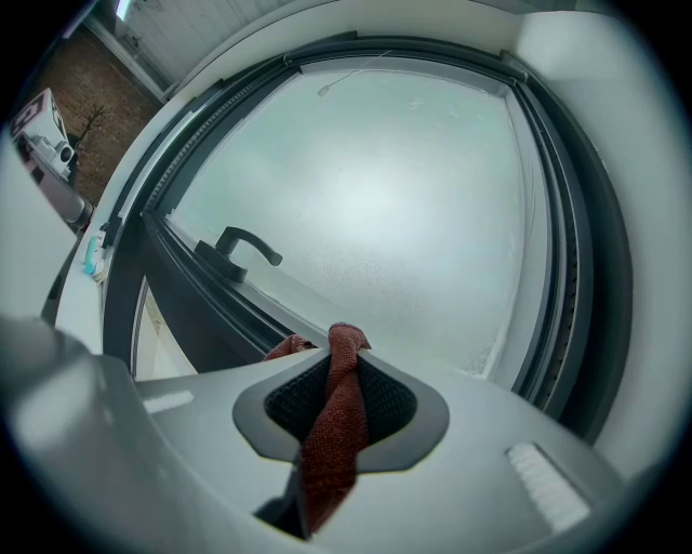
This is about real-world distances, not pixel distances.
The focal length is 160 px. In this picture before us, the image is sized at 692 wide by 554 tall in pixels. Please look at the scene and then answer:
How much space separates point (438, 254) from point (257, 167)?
0.36 metres

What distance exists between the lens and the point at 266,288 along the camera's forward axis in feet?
0.68

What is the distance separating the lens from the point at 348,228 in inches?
8.07

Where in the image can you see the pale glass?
(411,215)

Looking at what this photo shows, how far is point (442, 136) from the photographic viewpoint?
0.21m

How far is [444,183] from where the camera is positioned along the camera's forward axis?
0.644 feet

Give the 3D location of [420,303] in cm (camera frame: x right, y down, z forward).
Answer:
(8.3, 3.5, 17.1)

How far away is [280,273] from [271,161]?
0.24 metres

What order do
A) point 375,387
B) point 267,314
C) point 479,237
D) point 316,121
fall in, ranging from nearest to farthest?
1. point 375,387
2. point 267,314
3. point 479,237
4. point 316,121

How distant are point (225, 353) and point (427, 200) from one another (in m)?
0.29

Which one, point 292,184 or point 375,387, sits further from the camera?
point 292,184

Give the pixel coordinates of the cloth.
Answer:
[331,433]

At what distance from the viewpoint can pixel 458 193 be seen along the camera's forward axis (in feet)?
0.62

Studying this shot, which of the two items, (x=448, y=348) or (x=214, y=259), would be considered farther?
(x=214, y=259)

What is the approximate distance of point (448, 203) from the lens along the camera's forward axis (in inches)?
7.45

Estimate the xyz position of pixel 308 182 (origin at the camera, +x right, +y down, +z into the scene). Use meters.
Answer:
(-0.058, -0.141, 0.237)

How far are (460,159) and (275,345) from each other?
1.151 feet

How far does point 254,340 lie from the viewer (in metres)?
0.11

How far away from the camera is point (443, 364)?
0.15 meters
